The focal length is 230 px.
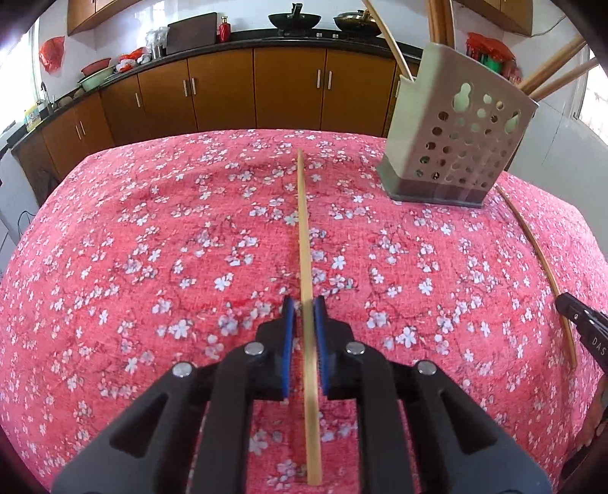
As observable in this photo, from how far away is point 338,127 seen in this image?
1.23m

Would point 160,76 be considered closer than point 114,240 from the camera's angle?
No

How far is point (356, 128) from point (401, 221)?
127.5 centimetres

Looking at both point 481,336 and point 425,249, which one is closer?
point 481,336

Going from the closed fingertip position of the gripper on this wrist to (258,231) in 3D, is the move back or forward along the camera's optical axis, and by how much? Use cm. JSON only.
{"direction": "forward", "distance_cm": 3.2}

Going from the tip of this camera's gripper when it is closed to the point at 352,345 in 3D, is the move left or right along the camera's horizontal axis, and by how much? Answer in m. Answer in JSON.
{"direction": "right", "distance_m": 0.018}

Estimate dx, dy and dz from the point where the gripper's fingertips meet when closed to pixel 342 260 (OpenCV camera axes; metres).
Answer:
(0.026, -0.027, 0.019)

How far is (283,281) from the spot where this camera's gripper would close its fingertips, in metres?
0.02

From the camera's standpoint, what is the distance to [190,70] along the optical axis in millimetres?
903

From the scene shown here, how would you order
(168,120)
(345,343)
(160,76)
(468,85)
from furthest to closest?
(168,120)
(160,76)
(468,85)
(345,343)

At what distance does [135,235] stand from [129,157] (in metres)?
0.18

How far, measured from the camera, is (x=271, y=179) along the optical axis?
20.3cm

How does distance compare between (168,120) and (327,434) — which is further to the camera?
(168,120)

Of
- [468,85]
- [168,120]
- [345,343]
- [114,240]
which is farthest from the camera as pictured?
[168,120]

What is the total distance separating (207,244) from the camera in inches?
6.04

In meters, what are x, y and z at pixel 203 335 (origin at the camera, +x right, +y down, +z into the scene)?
(-0.054, 0.048, 0.113)

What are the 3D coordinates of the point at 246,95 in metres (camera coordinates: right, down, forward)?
(-0.315, -0.849, 1.069)

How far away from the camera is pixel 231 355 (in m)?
0.07

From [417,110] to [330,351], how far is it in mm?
169

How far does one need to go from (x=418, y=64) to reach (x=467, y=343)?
139.3 cm

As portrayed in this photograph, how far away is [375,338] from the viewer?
118 mm

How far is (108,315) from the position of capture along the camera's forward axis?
4.36 inches

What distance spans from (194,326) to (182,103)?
1.47 meters

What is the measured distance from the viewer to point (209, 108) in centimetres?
111.2

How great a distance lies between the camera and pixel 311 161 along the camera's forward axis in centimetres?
22.3

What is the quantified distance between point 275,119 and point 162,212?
1249mm

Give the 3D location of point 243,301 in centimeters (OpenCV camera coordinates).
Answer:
(-3.4, 3.1, 12.8)
